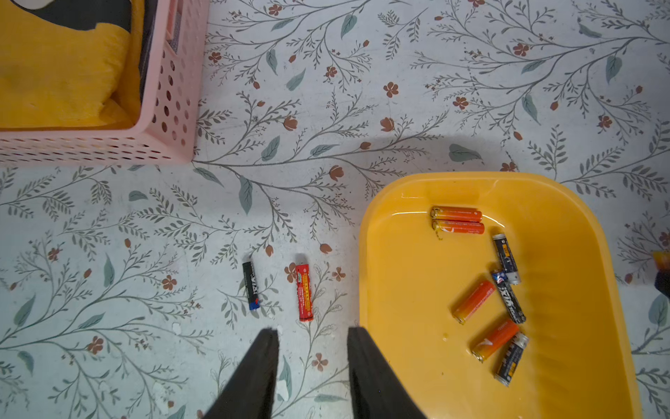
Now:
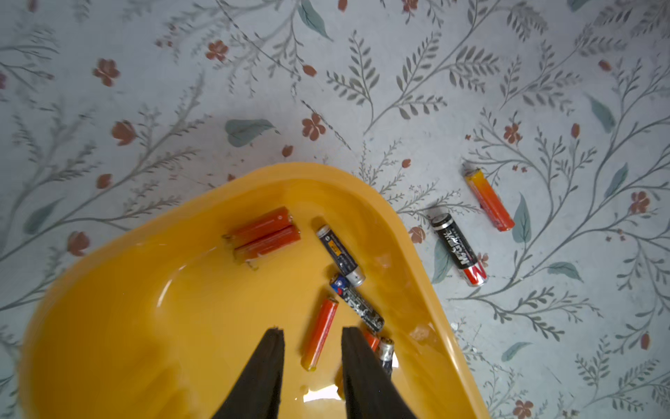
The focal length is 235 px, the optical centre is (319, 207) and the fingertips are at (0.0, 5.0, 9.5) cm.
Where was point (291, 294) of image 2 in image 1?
[461, 267]
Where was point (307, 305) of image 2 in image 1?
[467, 281]
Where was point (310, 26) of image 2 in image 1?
[527, 110]
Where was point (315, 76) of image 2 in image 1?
[520, 141]
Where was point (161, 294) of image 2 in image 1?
[378, 223]
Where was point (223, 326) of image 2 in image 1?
[409, 263]
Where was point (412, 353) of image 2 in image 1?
[543, 353]
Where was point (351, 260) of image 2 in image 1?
[515, 264]
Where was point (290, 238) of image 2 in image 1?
[477, 229]
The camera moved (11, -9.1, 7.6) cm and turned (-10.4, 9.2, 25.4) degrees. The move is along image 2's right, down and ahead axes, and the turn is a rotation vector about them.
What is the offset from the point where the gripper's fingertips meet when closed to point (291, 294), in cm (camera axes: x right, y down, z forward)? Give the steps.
Match in image 1: (461, 267)
Lens distortion: small
With the camera's turn undone = (461, 267) rotated by (10.4, -9.2, -25.4) degrees = (416, 169)
Disparity in x = 416 - 291 = 125 px
Pixels from centre = 416 - 319 = 97 px
Depth = (focal length · move right - pixels from centre · move ahead) / disparity = (235 · 11 - 97 · 7.6) / 125 = (2585 - 737.2) / 125 = 1847.8 / 125 = 14.8 cm
Right of the camera ≈ -1.7 cm
Down from the camera ≈ 5.1 cm
Offset = (right, down, depth) - fingertips = (-1.7, 5.1, 14.8) - (0.0, 5.0, 9.5) = (-1.7, 0.1, 5.3) cm
If I closed now, would that point be between the fingertips? no
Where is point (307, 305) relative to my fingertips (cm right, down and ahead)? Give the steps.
Match in image 1: (467, 281)
Lens distortion: small
With the camera's turn undone = (467, 281) rotated by (10.4, -9.2, -25.4) degrees = (424, 178)
Disparity in y = 178 - 305 = -127 px
Pixels from centre = 178 - 207 = -29 px
Depth = (focal length · move down - pixels from centre · move ahead) / disparity = (235 · (-9.1) - (-29) · 7.6) / (-127) = (-2138.5 - (-220.4)) / (-127) = -1918.1 / (-127) = 15.1 cm
Right of the camera ≈ -0.8 cm
Down from the camera ≈ 5.9 cm
Offset = (right, down, depth) - fingertips = (-0.8, 5.9, 15.1) - (0.0, 5.0, 9.5) = (-0.8, 0.9, 5.6) cm
If I closed now, would that point be between the fingertips? no
